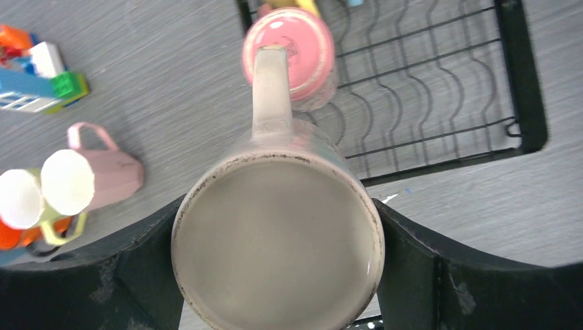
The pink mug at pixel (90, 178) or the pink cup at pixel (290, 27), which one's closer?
The pink cup

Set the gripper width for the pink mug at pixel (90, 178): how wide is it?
Roughly 117 millimetres

